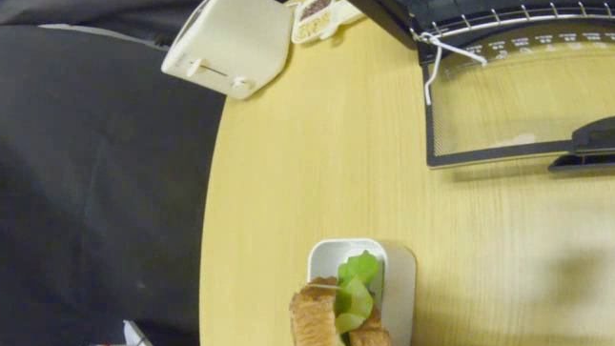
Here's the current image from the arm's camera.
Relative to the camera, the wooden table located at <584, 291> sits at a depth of 11.4cm.
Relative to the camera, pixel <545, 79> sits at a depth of 17.7cm.
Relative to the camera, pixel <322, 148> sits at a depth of 33.3cm.
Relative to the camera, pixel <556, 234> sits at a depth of 14.3cm.
